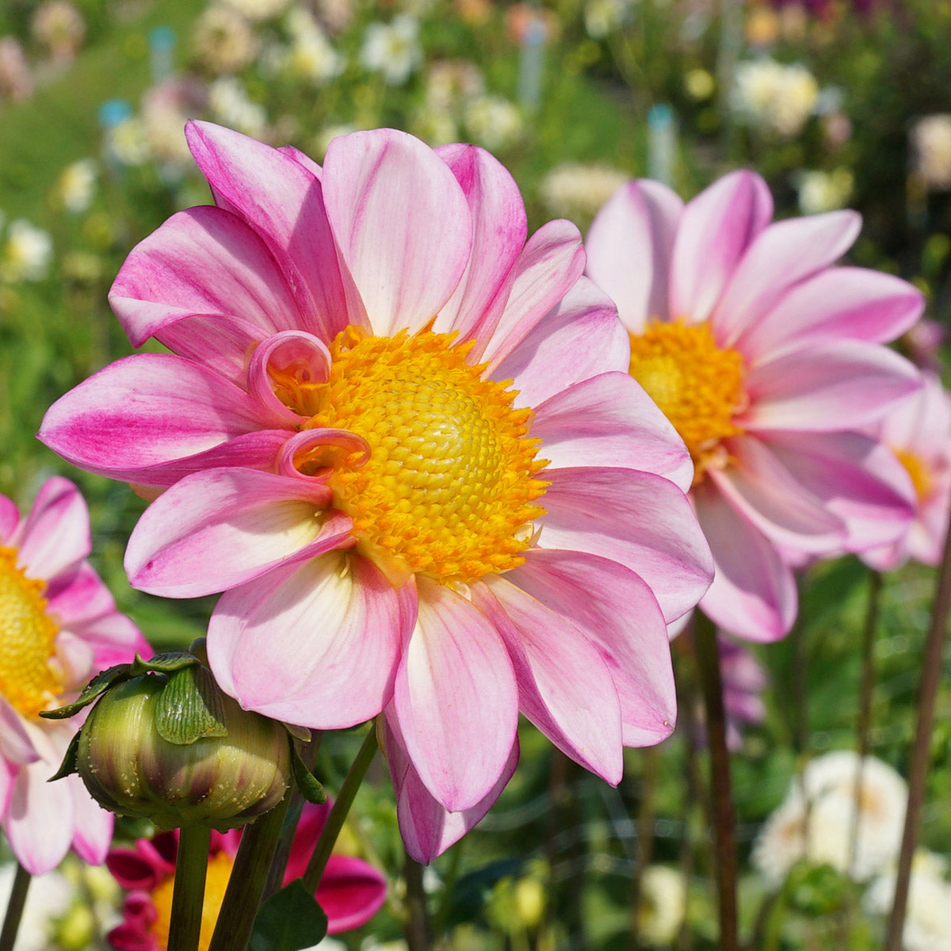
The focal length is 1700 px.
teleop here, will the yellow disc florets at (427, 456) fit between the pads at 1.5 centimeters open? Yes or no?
No

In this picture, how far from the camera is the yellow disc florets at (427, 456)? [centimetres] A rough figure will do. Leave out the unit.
25

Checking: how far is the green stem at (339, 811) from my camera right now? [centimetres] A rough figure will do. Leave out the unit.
24

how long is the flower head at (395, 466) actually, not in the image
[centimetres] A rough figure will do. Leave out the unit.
11

